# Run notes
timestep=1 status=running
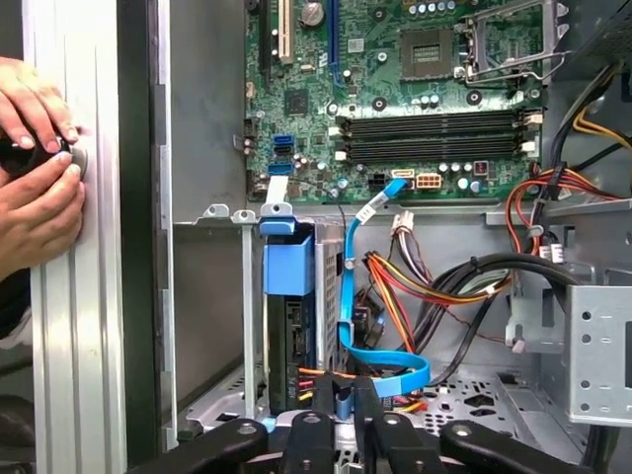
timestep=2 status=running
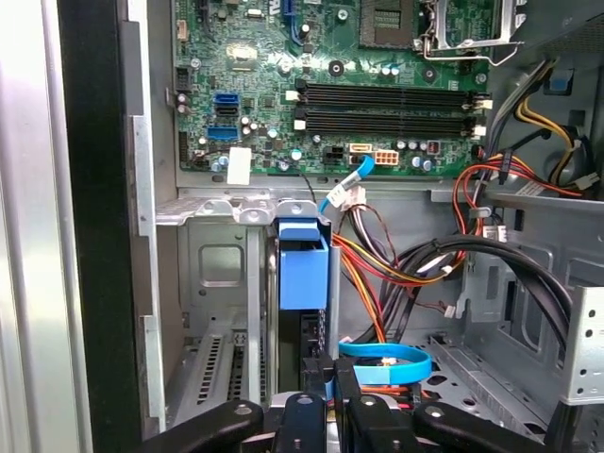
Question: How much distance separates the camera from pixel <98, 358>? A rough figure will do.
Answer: 140 millimetres

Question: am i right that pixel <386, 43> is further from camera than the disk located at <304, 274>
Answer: yep

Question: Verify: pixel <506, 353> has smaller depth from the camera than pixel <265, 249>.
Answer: nope

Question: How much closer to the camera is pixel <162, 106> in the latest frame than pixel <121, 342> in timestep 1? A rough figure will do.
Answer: 164 millimetres

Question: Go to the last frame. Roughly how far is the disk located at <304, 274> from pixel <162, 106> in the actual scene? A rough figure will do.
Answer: 166 millimetres

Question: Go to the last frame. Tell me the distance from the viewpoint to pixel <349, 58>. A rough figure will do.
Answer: 285 millimetres

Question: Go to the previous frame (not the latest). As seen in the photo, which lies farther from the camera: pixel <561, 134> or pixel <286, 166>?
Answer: pixel <286, 166>

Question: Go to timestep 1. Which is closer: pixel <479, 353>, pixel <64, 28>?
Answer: pixel <479, 353>

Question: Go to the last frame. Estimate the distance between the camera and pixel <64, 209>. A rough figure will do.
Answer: 130 millimetres

